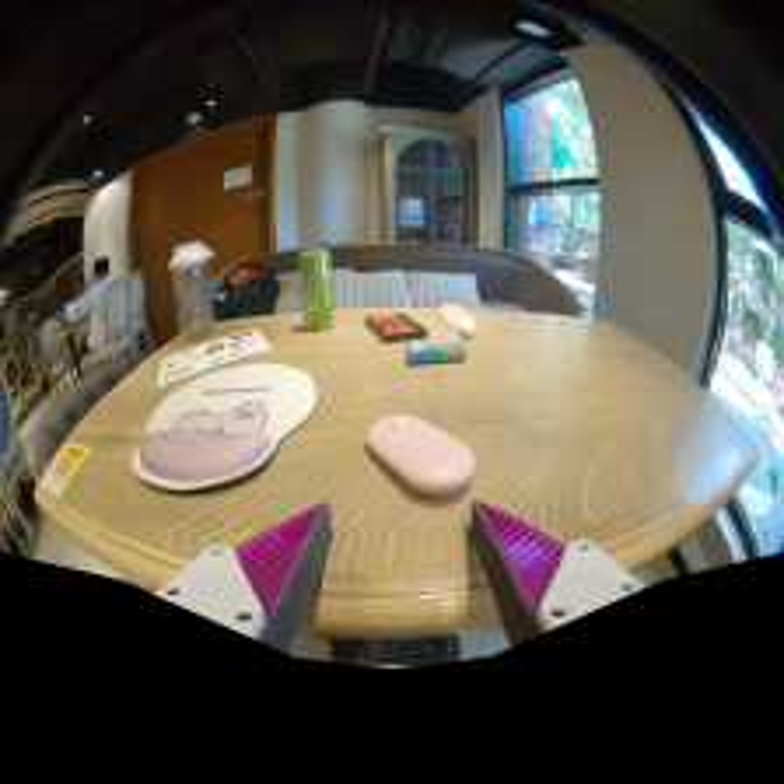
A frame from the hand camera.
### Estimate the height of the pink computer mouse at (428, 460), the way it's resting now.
0.020 m

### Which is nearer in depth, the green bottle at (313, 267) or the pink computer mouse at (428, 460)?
The pink computer mouse

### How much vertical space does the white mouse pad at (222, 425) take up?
0.020 m

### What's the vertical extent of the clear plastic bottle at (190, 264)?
0.190 m

